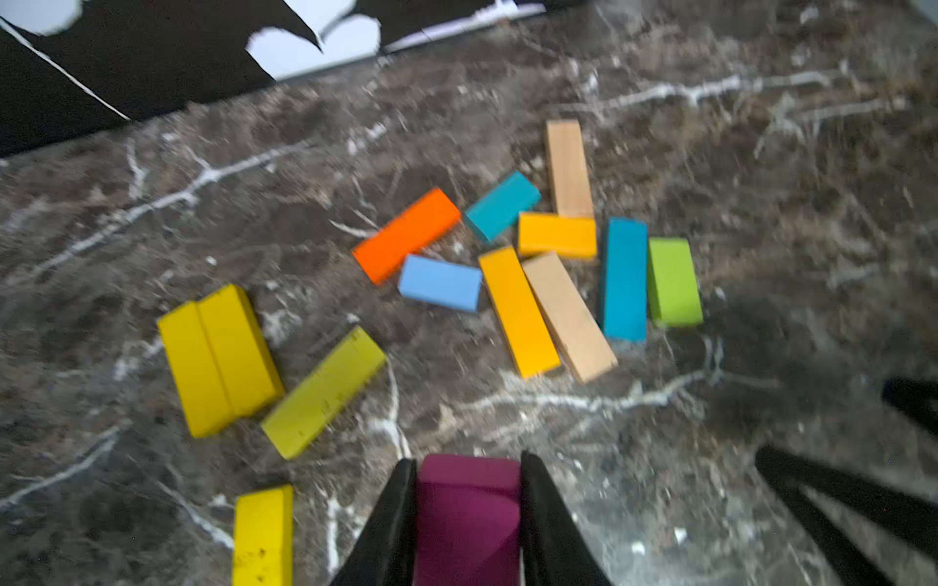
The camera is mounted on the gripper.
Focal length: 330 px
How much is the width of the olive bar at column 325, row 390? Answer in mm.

34 mm

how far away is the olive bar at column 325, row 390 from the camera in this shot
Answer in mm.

230 mm

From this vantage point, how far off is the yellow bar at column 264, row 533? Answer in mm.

203 mm

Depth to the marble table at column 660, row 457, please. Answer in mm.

222 mm

